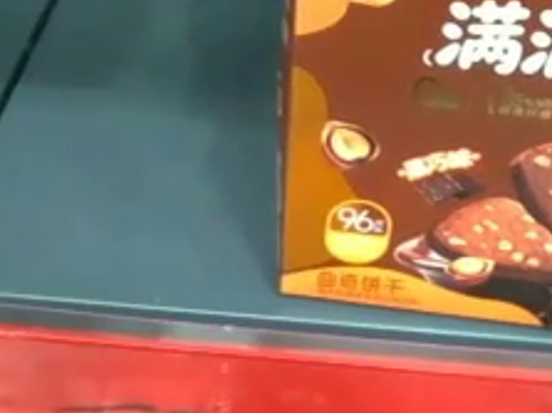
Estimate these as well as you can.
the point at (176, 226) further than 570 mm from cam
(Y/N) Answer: N
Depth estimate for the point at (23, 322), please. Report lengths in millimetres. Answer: Its depth is about 254 mm.
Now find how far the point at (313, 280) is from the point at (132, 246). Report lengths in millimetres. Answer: It comes to 67 mm.
